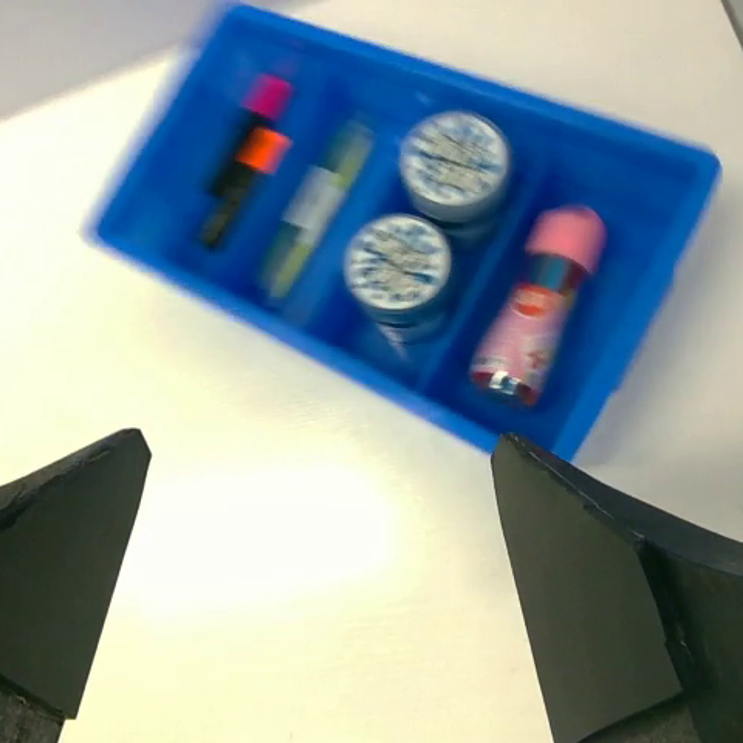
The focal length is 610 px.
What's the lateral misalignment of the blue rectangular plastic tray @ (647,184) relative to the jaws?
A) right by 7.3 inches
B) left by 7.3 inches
A
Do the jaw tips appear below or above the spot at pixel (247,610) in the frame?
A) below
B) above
B
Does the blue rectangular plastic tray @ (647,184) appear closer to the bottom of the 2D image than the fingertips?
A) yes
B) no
B
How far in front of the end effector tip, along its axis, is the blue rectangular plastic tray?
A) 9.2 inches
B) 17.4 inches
A
